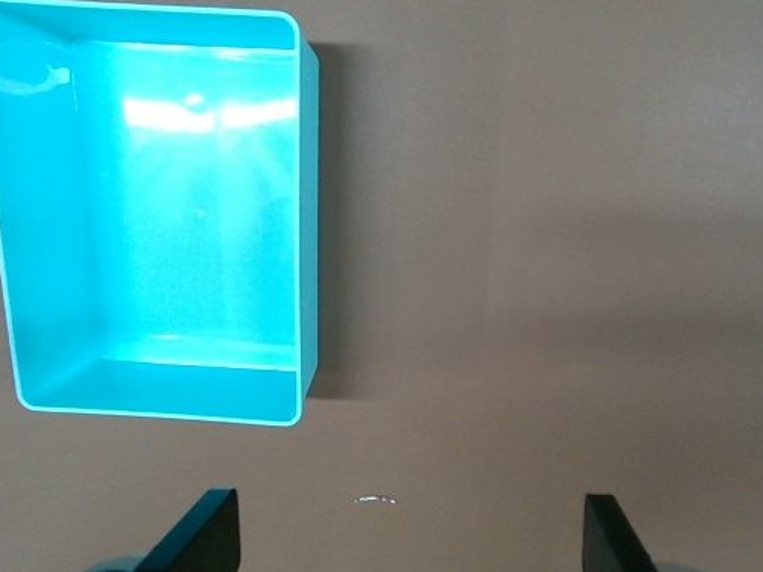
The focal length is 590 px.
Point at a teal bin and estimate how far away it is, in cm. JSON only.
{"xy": [150, 132], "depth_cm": 52.9}
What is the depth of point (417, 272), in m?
0.557
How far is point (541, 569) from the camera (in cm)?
63.7
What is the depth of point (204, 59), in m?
0.513
